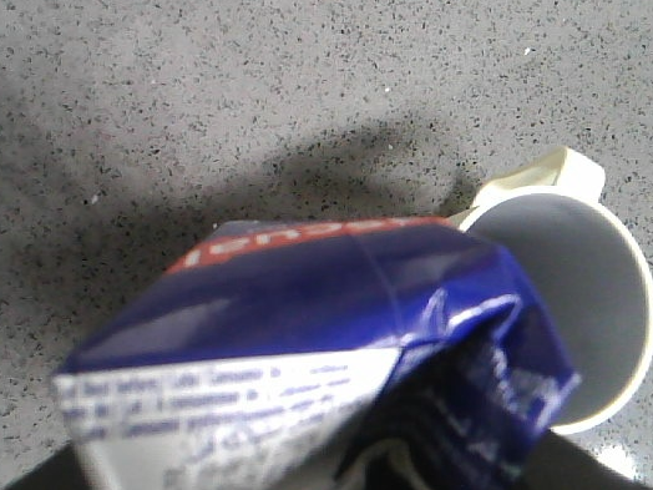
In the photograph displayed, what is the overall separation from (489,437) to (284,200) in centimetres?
24.3

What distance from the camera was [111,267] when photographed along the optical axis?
0.939ft

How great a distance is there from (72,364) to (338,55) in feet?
0.940

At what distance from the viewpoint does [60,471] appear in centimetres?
7.5

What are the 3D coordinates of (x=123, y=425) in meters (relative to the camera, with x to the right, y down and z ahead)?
(-0.021, 0.018, 0.063)

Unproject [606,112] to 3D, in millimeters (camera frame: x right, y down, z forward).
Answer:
(160, -76, 351)

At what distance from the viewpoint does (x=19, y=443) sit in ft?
0.888

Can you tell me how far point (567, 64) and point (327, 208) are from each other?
16.7 centimetres

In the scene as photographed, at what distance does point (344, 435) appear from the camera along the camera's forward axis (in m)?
0.074

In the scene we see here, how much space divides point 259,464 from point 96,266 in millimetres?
237

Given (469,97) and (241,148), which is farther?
(469,97)

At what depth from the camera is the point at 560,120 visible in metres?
0.345

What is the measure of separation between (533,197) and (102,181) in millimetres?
194

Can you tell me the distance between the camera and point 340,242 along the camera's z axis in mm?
82

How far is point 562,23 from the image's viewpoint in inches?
13.87

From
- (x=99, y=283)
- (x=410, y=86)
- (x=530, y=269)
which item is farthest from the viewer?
(x=410, y=86)

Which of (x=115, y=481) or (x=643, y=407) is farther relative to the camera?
(x=643, y=407)

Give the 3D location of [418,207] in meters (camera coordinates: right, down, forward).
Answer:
(0.048, -0.020, 0.323)

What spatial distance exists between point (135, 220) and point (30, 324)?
0.065 meters

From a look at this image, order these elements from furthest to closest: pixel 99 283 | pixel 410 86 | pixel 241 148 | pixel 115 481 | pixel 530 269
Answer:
pixel 410 86, pixel 241 148, pixel 99 283, pixel 530 269, pixel 115 481

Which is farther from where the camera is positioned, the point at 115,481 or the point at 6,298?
the point at 6,298

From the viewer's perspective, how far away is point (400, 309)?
0.070 m

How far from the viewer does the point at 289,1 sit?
0.320 m
